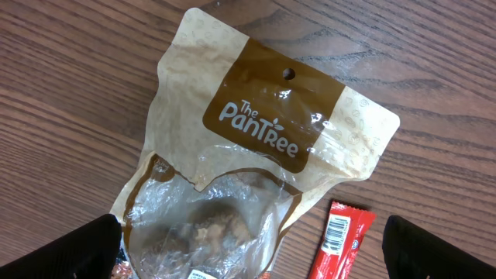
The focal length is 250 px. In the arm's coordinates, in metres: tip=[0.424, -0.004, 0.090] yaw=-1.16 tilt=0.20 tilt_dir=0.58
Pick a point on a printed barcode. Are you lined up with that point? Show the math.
Printed barcode: at (338, 224)
Spot straight below the gripper: (250, 166)
Error right in the image ≈ 0.066 m
Error up in the image ≈ -0.052 m
Image right, in the arm's axes = (cos(yaw), sin(yaw)) = (cos(-1.16), sin(-1.16)) = (0.399, -0.917)
Image up, in the arm's axes = (-sin(yaw), cos(yaw)) = (0.917, 0.399)
Move = error right × image right + error up × image up = 0.066 × (0.399, -0.917) + (-0.052) × (0.917, 0.399) = (-0.021, -0.081) m
New position = tip + move = (0.424, -0.004) + (-0.021, -0.081) = (0.403, -0.085) m
Distance to move = √((-0.021)² + (-0.081)²) = 0.084 m
Lined up (within 0.02 m)? 0.084 ≥ 0.02, so no
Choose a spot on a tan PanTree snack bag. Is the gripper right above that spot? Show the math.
Tan PanTree snack bag: at (264, 132)
Spot straight below the gripper: (250, 166)
Error right in the image ≈ 0.009 m
Error up in the image ≈ 0.022 m
Image right, in the arm's axes = (cos(yaw), sin(yaw)) = (cos(-1.16), sin(-1.16)) = (0.399, -0.917)
Image up, in the arm's axes = (-sin(yaw), cos(yaw)) = (0.917, 0.399)
Move = error right × image right + error up × image up = 0.009 × (0.399, -0.917) + 0.022 × (0.917, 0.399) = (0.024, 0.001) m
New position = tip + move = (0.424, -0.004) + (0.024, 0.001) = (0.448, -0.003) m
Distance to move = √(0.024² + 0.001²) = 0.024 m
Lined up (within 0.02 m)? 0.024 ≥ 0.02, so no
